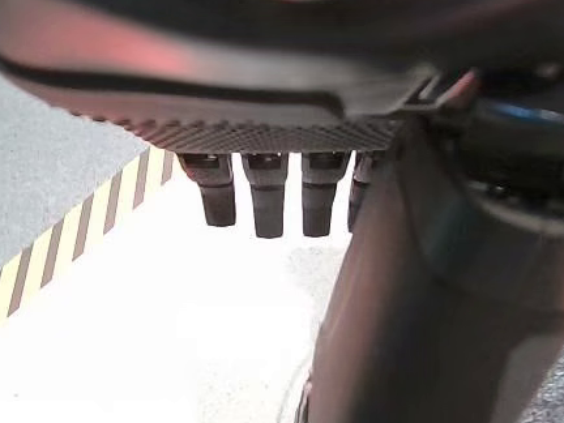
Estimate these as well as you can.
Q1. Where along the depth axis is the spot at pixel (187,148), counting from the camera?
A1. Its depth is about 91 mm.

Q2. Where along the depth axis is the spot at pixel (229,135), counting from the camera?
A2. Its depth is about 84 mm.

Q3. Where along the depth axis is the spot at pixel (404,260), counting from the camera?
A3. Its depth is about 60 mm.

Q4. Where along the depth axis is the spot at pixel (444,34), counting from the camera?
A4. Its depth is about 51 mm.

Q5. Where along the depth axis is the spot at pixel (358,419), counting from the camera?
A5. Its depth is about 68 mm.

